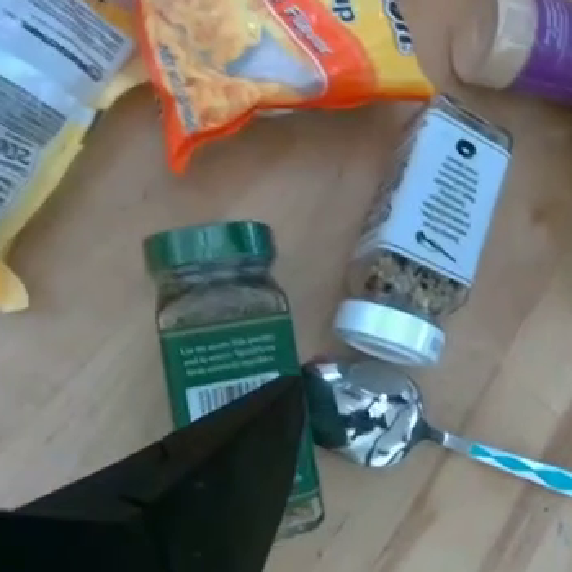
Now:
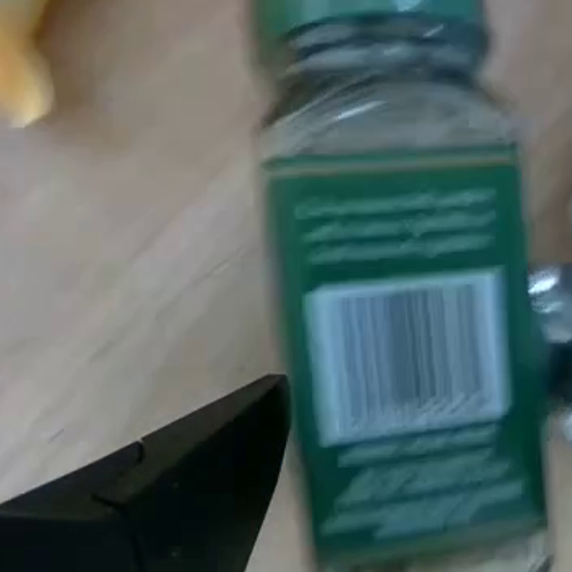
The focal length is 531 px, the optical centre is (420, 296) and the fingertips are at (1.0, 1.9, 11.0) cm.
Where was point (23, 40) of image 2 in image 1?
[7, 265]
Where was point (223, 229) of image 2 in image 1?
[130, 356]
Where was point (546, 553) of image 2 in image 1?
[321, 508]
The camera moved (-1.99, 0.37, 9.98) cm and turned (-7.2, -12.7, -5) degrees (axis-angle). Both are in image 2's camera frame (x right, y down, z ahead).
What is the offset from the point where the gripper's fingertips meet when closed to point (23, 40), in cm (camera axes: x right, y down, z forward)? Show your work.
Match in image 1: (7, 265)
Lens distortion: small
With the camera's turn undone = (7, 265) rotated by (7.2, 12.7, 5) degrees = (171, 178)
Disparity in x = 171 − 23 = 148 px
Pixels from centre = 171 − 420 = -249 px
Depth = (focal length × move right − pixels from centre × move ahead) / disparity = (531 × (-1.99) − (-249) × 9.98) / 148 = (-1056.69 − (-2485.02)) / 148 = 1428.33 / 148 = 9.7 cm
Right of the camera = (x − centre x) × depth / focal length = (23 − 420) × 9.7 / 531 = -7.3 cm
Down from the camera = (y − centre y) × depth / focal length = (40 − 296) × 9.7 / 531 = -4.7 cm
From the fingertips = (right, down, depth) − fingertips = (-7.3, -4.7, 9.7) − (1.0, 1.9, 11.0) = (-8.3, -6.6, -1.3) cm
Would closing now pinch that exact spot? no
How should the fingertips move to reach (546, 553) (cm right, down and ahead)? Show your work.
Match in image 1: (321, 508)
Lens distortion: small
With the camera's turn undone = (321, 508) rotated by (7.2, 12.7, 5) degrees = (427, 427)
Disparity in y = 427 − 553 = -126 px
Pixels from centre = 427 − 296 = 131 px
Depth = (focal length × move down − pixels from centre × move ahead) / disparity = (531 × 0.37 − 131 × 9.98) / (-126) = (196.47 − 1307.38) / (-126) = -1110.91 / (-126) = 8.8 cm
Right of the camera = (x − centre x) × depth / focal length = (546 − 420) × 8.8 / 531 = 2.1 cm
Down from the camera = (y − centre y) × depth / focal length = (553 − 296) × 8.8 / 531 = 4.3 cm
From the fingertips = (right, down, depth) − fingertips = (2.1, 4.3, 8.8) − (1.0, 1.9, 11.0) = (1.1, 2.4, -2.2) cm
Would closing now pinch that exact spot? maybe
